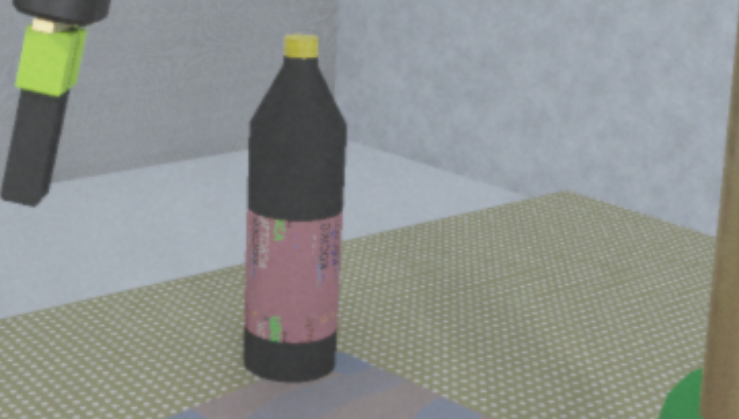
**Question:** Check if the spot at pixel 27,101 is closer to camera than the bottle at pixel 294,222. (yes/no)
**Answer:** Yes.

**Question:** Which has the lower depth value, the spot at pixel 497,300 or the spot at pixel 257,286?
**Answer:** spot at pixel 257,286

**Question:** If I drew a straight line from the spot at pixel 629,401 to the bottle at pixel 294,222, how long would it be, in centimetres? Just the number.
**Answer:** 34.5

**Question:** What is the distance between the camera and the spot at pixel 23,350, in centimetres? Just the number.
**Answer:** 107.7

